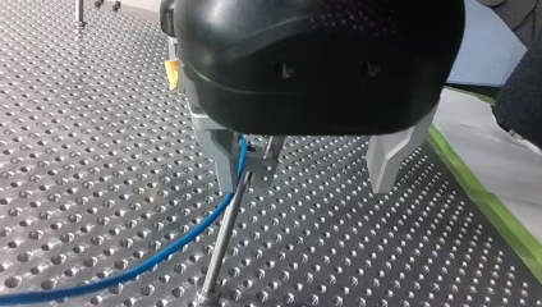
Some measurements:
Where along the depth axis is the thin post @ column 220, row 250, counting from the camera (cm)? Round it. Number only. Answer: 24
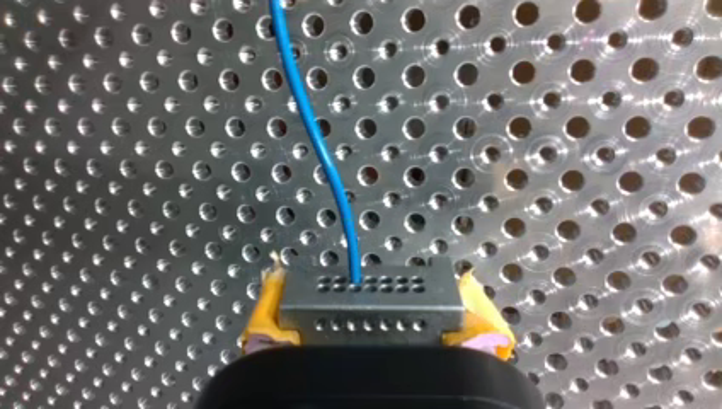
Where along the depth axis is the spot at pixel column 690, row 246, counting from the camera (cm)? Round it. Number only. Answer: 19
